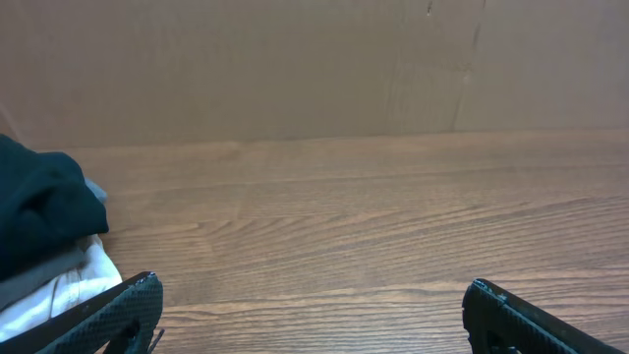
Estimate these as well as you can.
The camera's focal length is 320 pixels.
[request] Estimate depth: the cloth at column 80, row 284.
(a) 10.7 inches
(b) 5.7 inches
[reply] a
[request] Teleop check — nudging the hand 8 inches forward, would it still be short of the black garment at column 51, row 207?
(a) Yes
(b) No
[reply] b
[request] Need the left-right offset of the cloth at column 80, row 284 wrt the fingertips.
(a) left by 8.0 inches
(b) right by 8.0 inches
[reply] a
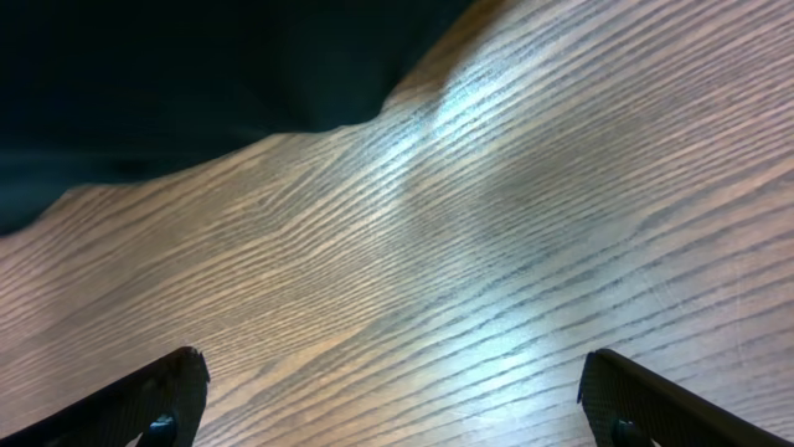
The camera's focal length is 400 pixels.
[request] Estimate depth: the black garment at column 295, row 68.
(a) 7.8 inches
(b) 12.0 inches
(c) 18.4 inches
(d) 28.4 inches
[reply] a
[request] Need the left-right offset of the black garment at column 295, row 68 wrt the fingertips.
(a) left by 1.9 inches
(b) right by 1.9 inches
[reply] a
